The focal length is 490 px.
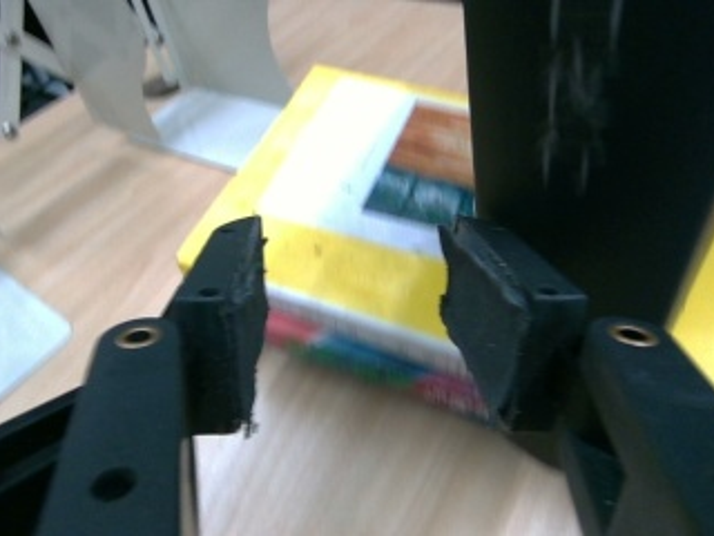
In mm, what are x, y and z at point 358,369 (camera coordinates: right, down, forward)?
(0, 42, 201)

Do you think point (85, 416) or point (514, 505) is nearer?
point (85, 416)

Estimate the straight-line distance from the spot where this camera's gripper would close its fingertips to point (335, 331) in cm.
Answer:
9.2

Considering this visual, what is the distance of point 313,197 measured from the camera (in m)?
0.228

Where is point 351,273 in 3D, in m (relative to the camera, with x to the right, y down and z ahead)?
(-0.003, 0.002, 0.203)

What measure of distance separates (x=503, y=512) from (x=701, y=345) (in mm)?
97

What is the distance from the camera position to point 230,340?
7.9 centimetres

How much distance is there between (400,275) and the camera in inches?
7.90

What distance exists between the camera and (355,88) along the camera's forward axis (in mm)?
266

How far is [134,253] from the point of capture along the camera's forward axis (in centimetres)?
30.7

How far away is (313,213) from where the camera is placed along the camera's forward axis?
223mm

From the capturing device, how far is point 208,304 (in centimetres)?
7.7

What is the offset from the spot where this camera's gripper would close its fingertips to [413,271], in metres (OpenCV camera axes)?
(0.021, -0.001, 0.090)

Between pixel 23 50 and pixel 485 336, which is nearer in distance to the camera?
pixel 485 336

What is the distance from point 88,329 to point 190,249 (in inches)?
4.19

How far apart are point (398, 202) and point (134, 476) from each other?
0.613ft

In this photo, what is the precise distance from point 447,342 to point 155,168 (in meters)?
0.283

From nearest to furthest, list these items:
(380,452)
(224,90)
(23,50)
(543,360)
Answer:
1. (543,360)
2. (380,452)
3. (23,50)
4. (224,90)

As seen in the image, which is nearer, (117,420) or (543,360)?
(117,420)

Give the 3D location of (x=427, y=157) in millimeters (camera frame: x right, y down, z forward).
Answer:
(34, -54, 238)

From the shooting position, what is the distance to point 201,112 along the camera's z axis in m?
0.408

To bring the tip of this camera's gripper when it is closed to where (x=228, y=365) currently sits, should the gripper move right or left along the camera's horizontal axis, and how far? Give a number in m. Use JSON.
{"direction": "left", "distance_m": 0.024}

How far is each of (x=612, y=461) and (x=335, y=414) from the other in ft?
0.550

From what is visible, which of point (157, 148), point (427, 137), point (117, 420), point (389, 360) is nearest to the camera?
point (117, 420)

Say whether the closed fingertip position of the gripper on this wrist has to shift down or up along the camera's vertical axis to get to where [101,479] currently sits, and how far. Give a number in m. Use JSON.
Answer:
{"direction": "down", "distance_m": 0.020}

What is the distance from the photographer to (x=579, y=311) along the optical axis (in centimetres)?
8.1

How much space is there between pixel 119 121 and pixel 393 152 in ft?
0.776
